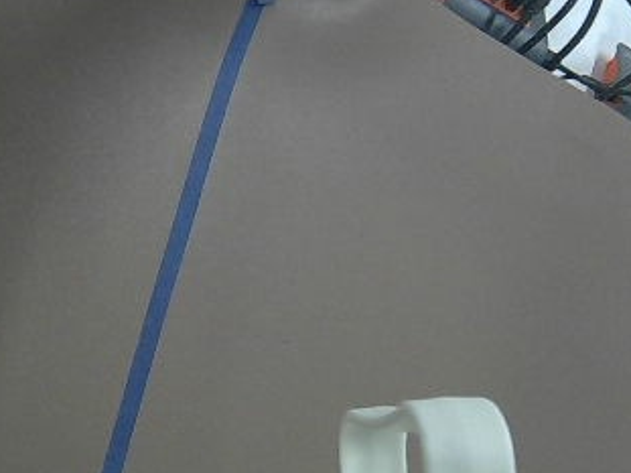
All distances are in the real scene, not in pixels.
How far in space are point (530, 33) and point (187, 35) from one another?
310 mm

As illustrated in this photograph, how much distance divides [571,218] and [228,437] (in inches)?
10.56

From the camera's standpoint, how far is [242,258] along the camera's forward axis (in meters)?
0.48

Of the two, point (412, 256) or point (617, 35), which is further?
point (617, 35)

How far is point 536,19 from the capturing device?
2.304ft

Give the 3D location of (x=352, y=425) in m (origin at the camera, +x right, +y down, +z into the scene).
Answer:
(0.008, 0.043, 0.211)

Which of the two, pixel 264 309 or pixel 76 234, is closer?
pixel 76 234

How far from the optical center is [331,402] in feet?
1.64

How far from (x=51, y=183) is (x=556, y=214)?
0.32 meters

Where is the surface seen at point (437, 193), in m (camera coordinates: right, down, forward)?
(0.069, -0.024, 0.551)

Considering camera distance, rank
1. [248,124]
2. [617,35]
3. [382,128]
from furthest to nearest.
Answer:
[617,35]
[382,128]
[248,124]

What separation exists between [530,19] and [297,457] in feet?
1.19

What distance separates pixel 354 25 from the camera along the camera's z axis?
528 mm

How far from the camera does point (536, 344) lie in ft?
1.91

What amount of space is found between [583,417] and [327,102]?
25.8 cm

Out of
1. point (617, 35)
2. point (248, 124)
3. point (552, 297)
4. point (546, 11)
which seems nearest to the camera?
point (248, 124)

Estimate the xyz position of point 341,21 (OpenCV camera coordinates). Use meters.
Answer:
(0.013, -0.115, 0.524)

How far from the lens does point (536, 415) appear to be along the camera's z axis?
1.896 feet

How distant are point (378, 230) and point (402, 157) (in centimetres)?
4.5

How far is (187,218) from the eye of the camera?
46.6 cm

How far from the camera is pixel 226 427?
46.7cm

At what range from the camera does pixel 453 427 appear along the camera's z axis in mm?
188

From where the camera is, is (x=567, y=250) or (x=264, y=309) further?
(x=567, y=250)
